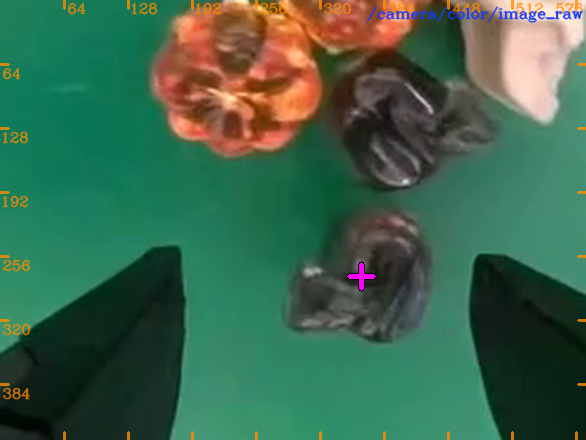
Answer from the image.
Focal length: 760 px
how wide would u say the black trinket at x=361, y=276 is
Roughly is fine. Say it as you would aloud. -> two centimetres
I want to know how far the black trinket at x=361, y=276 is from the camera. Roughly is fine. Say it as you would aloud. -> eleven centimetres
